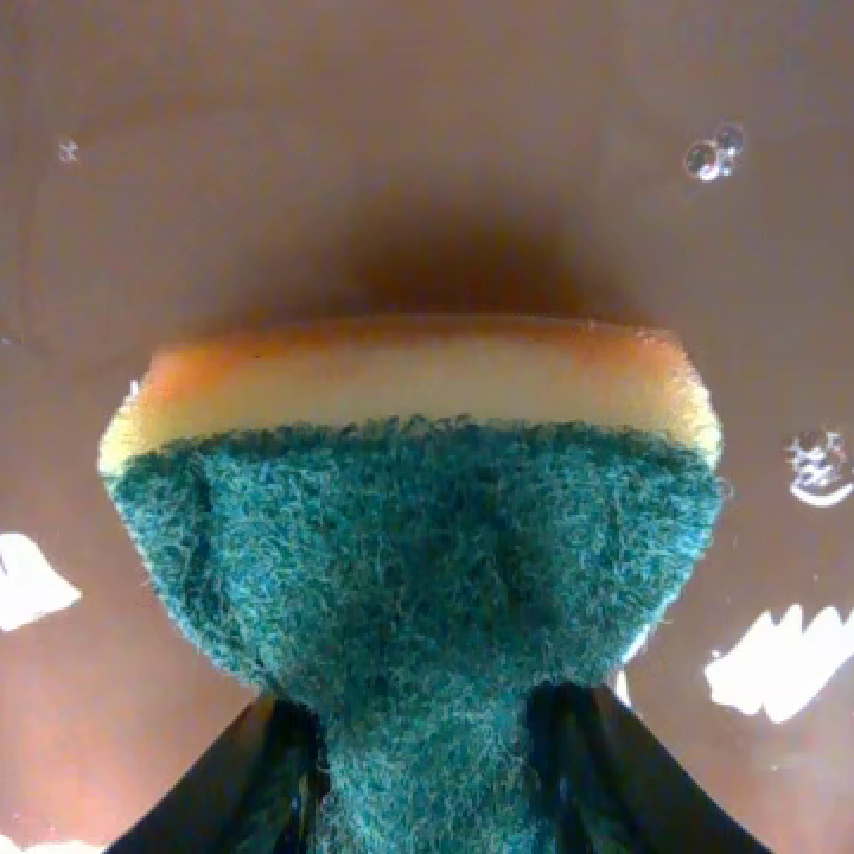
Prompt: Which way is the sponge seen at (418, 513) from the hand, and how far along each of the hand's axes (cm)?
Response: left by 0.1 centimetres; up by 3.5 centimetres; back by 1.2 centimetres

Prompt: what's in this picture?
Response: a gripper is pinching a sponge with a fuzzy teal side and a yellowish side over a shiny brown surface with a few bubbles on it.

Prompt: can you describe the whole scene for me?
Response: two dark gripper fingers come in from the bottom and squeeze a sponge, so its far end fans out. the sponge has a rough teal layer and a smoother yellow-orange layer. behind it is a glossy brownish surface with bright white reflections and a few small clusters of bubbles.

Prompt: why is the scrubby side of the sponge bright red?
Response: it isn't red, the scrubby side is a teal green.

